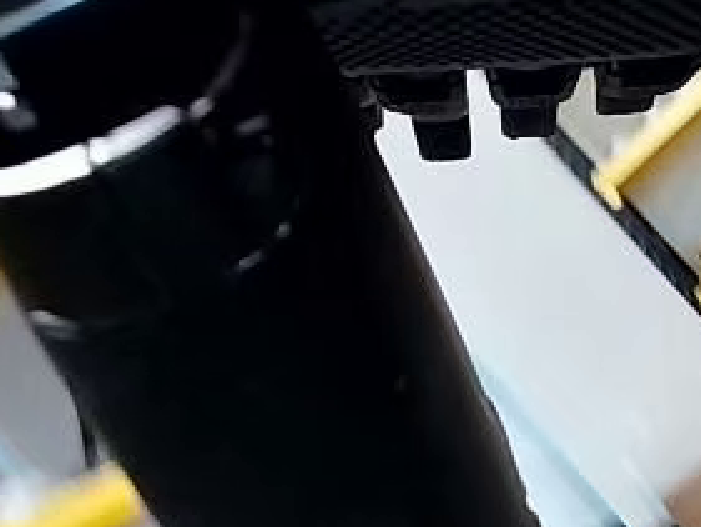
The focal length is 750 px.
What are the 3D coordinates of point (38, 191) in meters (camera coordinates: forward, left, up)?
(0.050, 0.019, 0.004)

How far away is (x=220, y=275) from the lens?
0.05 meters

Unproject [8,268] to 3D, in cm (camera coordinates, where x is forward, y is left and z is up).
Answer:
(5.5, 2.2, -0.1)

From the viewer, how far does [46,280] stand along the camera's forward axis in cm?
5.3

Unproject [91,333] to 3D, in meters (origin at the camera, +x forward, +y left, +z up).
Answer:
(0.054, 0.017, -0.005)

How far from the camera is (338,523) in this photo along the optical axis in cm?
5.9

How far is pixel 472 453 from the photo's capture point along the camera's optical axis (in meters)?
0.06

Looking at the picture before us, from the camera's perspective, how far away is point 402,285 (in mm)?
57

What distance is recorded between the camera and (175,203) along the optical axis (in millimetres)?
50

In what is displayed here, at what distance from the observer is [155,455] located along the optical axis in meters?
0.06

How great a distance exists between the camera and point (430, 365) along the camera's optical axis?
0.06 meters

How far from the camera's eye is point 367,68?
0.08m
